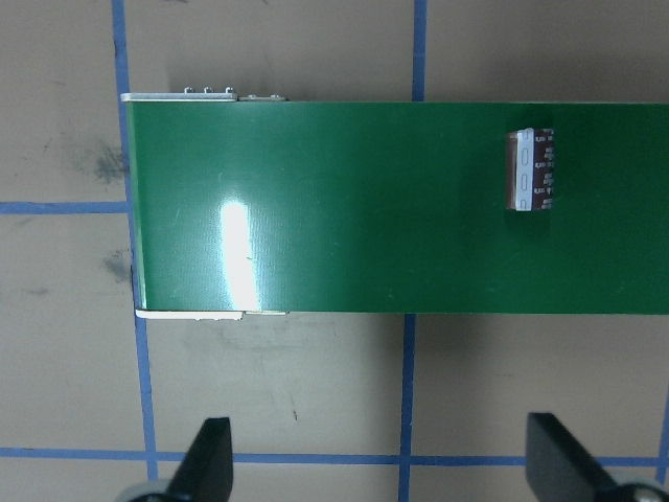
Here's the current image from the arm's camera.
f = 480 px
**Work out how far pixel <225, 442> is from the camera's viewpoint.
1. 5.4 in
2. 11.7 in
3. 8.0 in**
1. 5.4 in

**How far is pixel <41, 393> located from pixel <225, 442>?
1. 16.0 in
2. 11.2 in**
1. 16.0 in

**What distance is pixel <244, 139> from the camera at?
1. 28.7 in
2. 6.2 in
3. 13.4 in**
3. 13.4 in

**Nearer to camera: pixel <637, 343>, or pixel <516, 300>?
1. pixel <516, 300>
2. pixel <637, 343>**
1. pixel <516, 300>

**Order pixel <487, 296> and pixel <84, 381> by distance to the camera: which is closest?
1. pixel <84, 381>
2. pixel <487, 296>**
2. pixel <487, 296>

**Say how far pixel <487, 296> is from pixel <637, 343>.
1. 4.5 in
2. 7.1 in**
2. 7.1 in

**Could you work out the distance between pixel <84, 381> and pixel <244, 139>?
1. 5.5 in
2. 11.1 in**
2. 11.1 in

